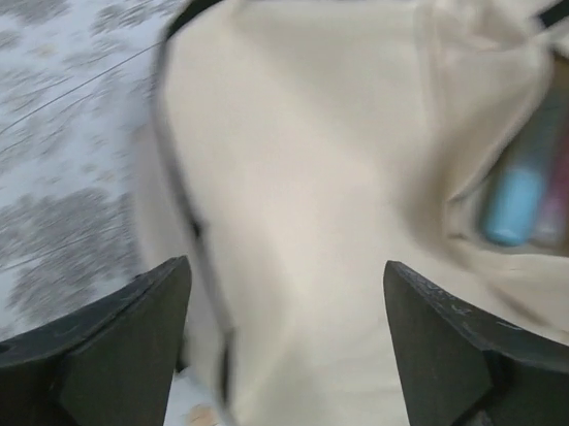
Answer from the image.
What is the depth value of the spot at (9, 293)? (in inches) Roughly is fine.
11 inches
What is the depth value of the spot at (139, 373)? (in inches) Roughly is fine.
4 inches
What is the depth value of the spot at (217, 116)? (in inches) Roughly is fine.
8 inches
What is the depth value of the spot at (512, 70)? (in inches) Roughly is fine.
8 inches
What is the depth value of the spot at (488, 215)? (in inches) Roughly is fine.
10 inches
